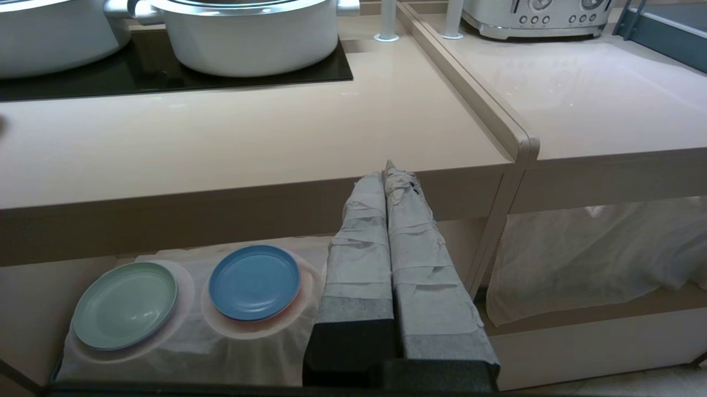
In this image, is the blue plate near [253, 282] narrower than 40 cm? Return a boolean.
True
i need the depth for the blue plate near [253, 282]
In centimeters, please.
77.6 cm.
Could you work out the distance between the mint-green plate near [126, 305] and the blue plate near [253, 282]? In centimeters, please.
26.4 cm.
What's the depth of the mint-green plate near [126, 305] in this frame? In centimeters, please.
73.9 cm.
